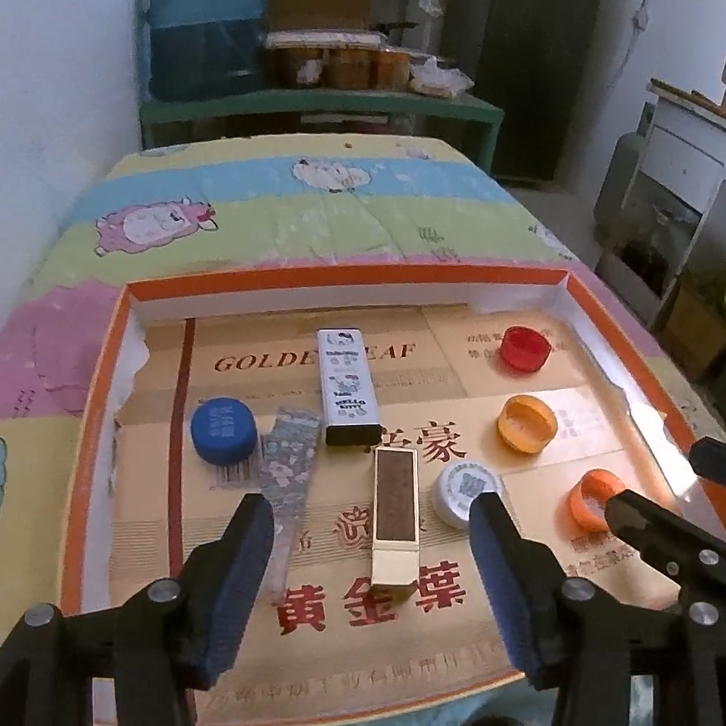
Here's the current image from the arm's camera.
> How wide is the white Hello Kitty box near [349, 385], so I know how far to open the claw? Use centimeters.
That'd be about 2.4 centimeters.
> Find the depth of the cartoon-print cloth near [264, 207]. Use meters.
It's 0.378 meters away.
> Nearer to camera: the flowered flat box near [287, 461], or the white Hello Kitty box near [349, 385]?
The flowered flat box, it seems.
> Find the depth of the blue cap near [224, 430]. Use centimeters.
18.3 centimeters from the camera.
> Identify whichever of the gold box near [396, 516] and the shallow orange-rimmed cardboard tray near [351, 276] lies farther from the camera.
The shallow orange-rimmed cardboard tray.
